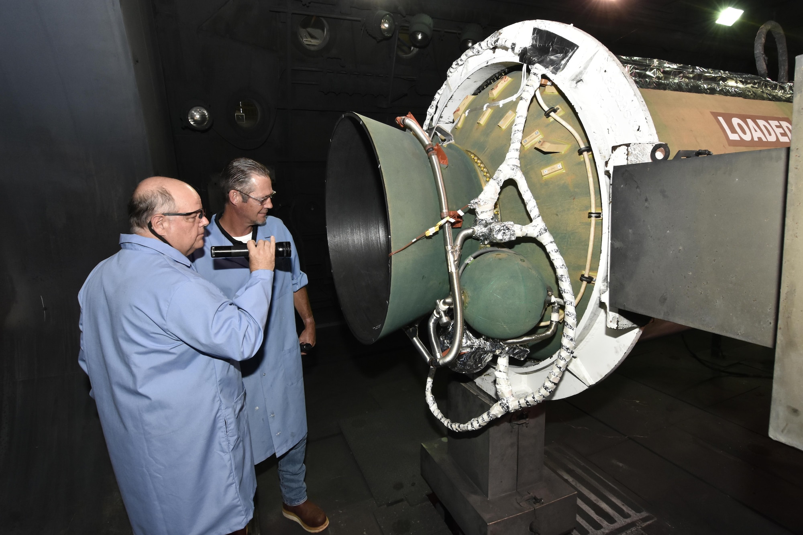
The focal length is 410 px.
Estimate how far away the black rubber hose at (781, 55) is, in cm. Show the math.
Endpoints: (774, 21), (778, 81)
Actual size ≈ 31.2 cm
Apparent size = √((778 − 774)² + (81 − 21)²) = 60 px
Distance = focal length × actual size ÷ apparent size = 410 × 31.2 ÷ 60 = 213.2 cm
